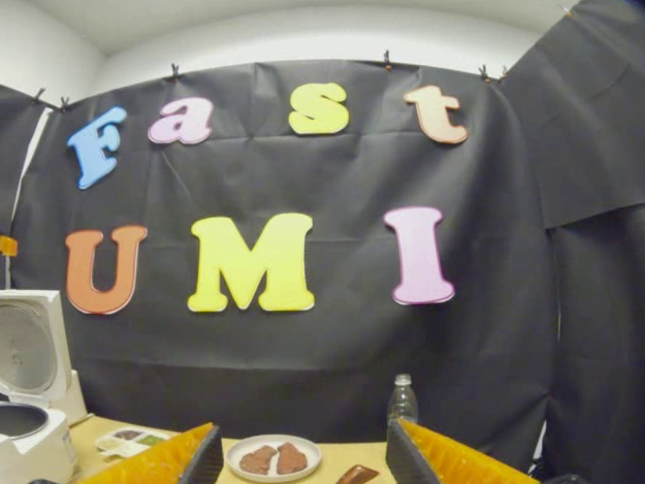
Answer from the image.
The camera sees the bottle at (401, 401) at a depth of 53.1 centimeters.
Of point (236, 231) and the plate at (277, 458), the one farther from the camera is point (236, 231).
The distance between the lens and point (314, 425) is 74.9 centimeters.
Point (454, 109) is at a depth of 106.7 centimeters.
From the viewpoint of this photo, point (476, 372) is 77.9 centimeters away.
